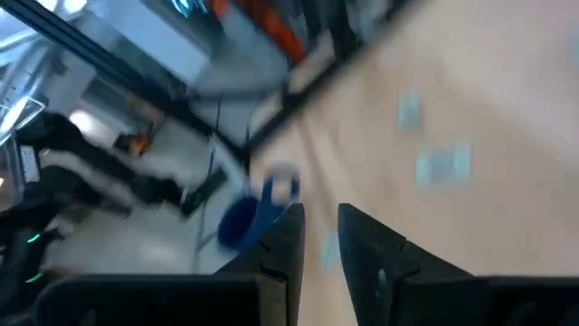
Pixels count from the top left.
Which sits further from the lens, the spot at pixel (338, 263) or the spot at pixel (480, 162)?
The spot at pixel (338, 263)
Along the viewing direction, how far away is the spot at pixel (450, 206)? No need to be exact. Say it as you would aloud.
Thirty-one centimetres
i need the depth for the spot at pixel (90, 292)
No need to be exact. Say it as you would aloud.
Three centimetres
